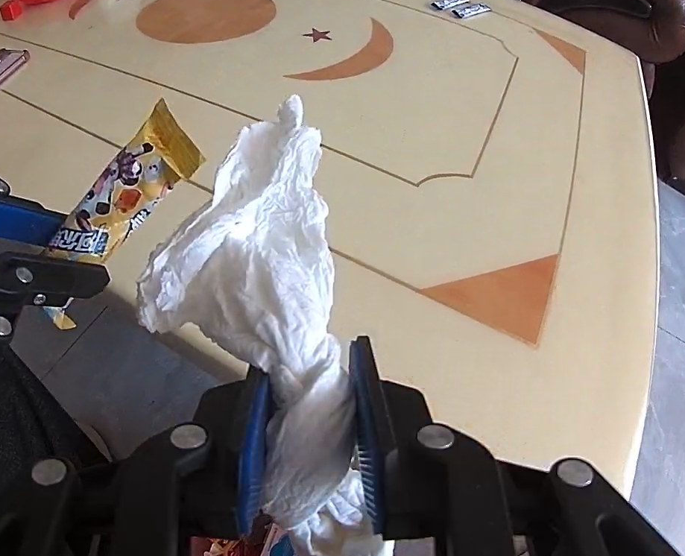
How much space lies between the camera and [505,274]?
35.6 cm

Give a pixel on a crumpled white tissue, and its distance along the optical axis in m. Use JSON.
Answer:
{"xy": [258, 239], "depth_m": 0.125}

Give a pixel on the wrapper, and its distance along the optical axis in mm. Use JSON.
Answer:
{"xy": [127, 198], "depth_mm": 169}

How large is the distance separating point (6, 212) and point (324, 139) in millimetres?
314

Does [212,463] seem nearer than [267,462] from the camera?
Yes

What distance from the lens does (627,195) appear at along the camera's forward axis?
1.396ft

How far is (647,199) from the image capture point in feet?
1.400

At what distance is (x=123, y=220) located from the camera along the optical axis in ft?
0.569

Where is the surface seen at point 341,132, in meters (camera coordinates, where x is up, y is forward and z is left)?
(0.140, 0.427, 0.000)

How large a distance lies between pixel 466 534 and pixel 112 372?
81.7 centimetres

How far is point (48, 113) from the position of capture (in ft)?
1.361

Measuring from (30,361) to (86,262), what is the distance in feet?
2.476

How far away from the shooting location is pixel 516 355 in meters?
0.318

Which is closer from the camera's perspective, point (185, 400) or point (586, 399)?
point (586, 399)

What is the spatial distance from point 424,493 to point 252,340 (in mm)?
56

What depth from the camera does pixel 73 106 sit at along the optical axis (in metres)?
0.422

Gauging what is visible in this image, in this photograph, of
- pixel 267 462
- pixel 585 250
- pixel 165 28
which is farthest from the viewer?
pixel 165 28

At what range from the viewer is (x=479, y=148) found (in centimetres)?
43.4

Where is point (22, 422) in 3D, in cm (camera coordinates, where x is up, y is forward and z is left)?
(-14.1, 33.1, 28.8)
